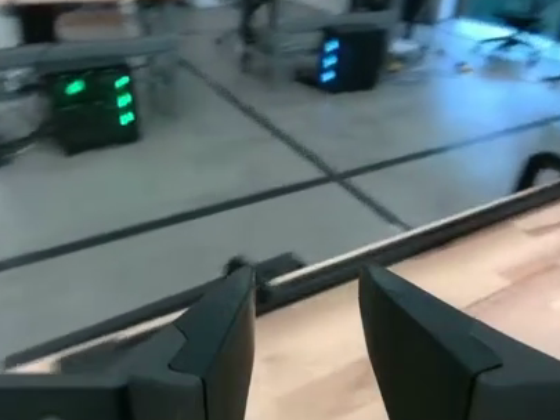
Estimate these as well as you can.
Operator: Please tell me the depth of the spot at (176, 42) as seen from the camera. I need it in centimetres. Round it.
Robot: Somewhere near 273 centimetres.
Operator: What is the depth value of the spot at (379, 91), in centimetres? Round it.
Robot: I'd estimate 378 centimetres.
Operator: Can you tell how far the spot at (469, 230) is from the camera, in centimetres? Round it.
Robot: I'd say 65 centimetres.
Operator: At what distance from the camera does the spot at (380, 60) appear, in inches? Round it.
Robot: It's roughly 145 inches from the lens.
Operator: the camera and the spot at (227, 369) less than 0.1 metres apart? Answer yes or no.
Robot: yes
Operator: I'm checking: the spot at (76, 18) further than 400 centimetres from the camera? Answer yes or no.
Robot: no
